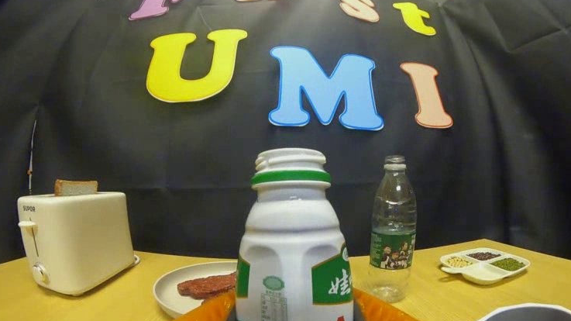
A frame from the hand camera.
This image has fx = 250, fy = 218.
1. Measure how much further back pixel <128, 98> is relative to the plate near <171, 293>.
Roughly 37.3cm farther from the camera.
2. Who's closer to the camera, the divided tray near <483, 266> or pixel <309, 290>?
Pixel <309, 290> is nearer.
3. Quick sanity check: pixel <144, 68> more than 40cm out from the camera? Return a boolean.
True
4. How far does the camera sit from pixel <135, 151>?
The camera is 61.0cm from pixel <135, 151>.
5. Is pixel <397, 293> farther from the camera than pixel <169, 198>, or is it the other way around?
Pixel <169, 198>, I'd say.
